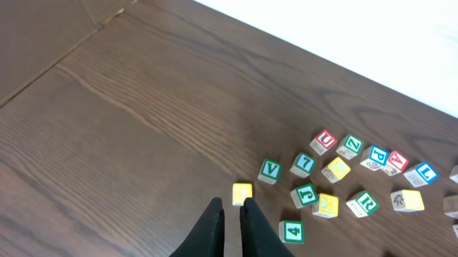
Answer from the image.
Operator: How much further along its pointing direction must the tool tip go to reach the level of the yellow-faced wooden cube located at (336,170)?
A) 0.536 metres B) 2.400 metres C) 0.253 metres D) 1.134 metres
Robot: C
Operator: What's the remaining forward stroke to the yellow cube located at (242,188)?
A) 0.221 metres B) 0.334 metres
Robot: A
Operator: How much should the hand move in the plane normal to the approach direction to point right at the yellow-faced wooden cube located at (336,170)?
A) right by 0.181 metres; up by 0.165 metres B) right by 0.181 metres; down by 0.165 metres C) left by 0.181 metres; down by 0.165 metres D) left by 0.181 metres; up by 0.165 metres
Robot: B
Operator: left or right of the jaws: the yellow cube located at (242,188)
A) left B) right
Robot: B
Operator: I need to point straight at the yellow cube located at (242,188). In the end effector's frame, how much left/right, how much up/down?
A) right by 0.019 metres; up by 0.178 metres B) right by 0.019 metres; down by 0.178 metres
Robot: B
